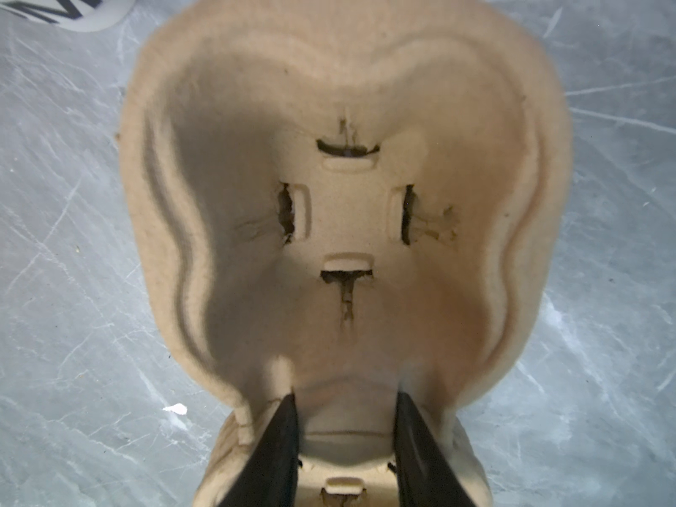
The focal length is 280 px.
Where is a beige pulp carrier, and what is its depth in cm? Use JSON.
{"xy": [346, 141], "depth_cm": 9.6}
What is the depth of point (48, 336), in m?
0.156
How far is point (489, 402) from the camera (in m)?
0.166
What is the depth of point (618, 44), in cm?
12.2
